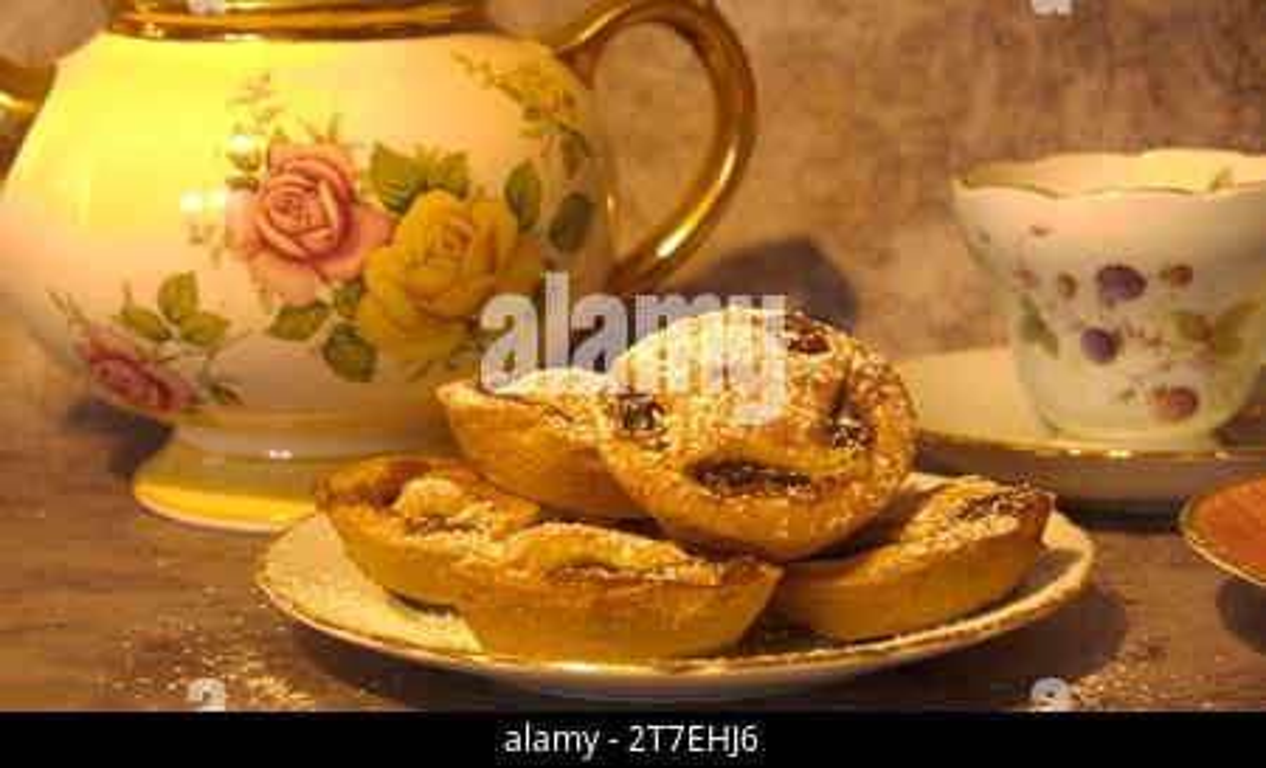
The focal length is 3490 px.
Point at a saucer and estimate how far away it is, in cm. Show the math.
Location: (730, 673)
Edges: (263, 589), (1067, 600)
Size in pixels = sqrt((1067 - 263)**2 + (600 - 589)**2) = 804 px
True size ~ 17.2 cm
Depth = focal length * true size / size in pixels = 3490 * 17.2 / 804 = 74.7 cm
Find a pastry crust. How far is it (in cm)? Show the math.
Location: (609, 597)
Edges: (462, 592), (766, 600)
Size in pixels = sqrt((766 - 462)**2 + (600 - 592)**2) = 304 px
True size ~ 6.2 cm
Depth = focal length * true size / size in pixels = 3490 * 6.2 / 304 = 71.2 cm
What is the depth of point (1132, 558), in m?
0.838
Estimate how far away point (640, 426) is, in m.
0.747
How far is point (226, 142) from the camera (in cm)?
83.3
